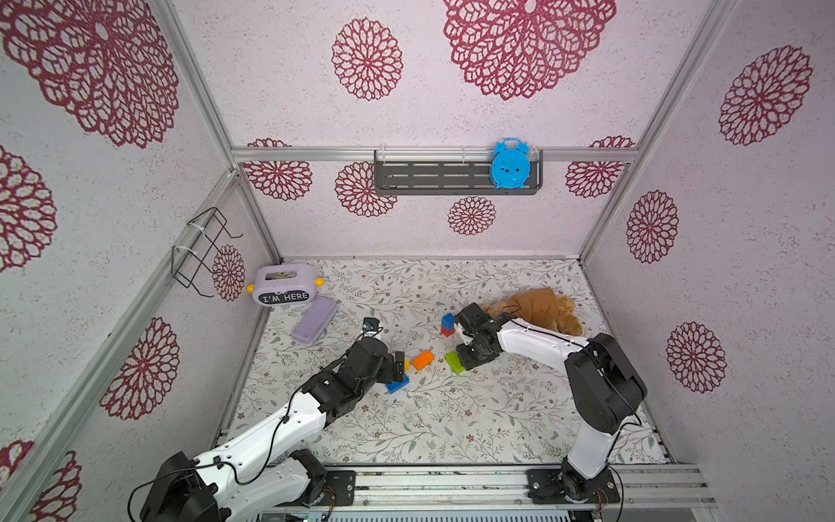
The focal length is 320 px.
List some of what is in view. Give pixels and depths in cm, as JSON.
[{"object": "purple pencil case", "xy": [311, 326], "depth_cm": 101.1}, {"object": "blue alarm clock toy", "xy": [509, 165], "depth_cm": 90.4}, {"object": "brown plush teddy bear", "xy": [558, 313], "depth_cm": 97.8}, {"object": "purple toy radio clock", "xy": [290, 283], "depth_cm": 104.0}]
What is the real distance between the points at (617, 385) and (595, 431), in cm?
9.7
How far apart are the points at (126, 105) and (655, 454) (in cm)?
139.6
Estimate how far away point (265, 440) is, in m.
0.471
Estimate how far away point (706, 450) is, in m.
0.768
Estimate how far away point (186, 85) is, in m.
0.787
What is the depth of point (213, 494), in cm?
40.7
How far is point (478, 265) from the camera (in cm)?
122.9
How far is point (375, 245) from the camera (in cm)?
124.0
